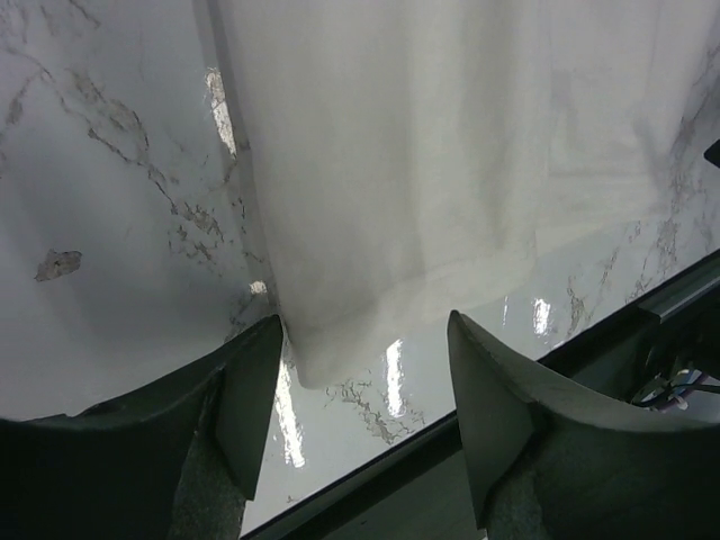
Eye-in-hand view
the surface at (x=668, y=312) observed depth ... 14.2 inches
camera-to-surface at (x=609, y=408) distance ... 2.9 inches
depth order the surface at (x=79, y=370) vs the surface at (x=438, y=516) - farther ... the surface at (x=438, y=516)
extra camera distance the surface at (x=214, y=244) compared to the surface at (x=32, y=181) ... 1.2 inches
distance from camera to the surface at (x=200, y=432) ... 3.1 inches
